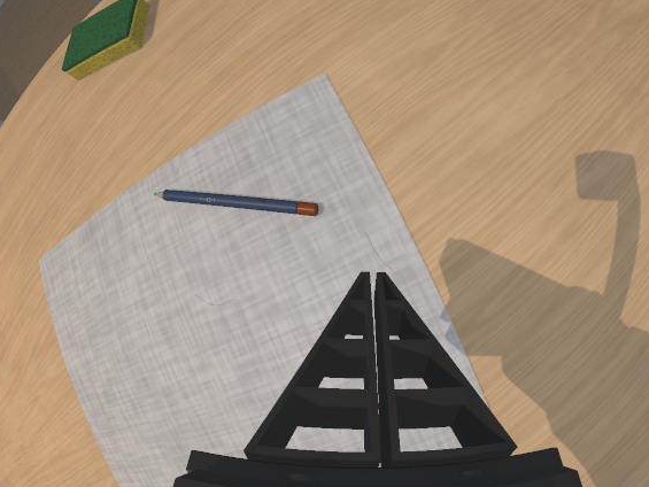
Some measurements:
> Depth of the point at 446,344 from the viewer, in centimetres?
Around 18.5 cm.
> What's the camera depth reading for the point at 569,110, in centimetres?
I'd estimate 18.1 cm.
> Looking at this photo, would you say the point at 47,155 is nearer to the camera than the pen at 240,202? Yes or no?
No
> Quick check: how far is the sponge at 106,36 from the pen at 240,202, in centimetres?
About 21.4 cm.
> Guess how far the sponge at 106,36 is from the lens. Give it in centimetres.
Maybe 23.3 cm.
